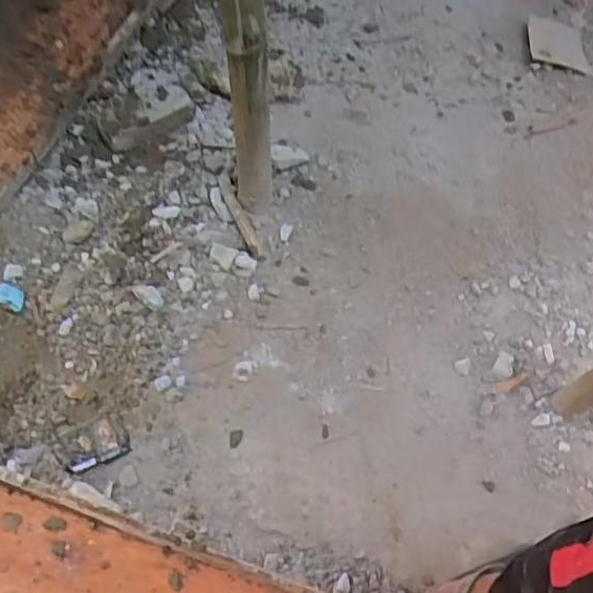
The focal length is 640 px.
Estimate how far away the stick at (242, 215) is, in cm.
137.6
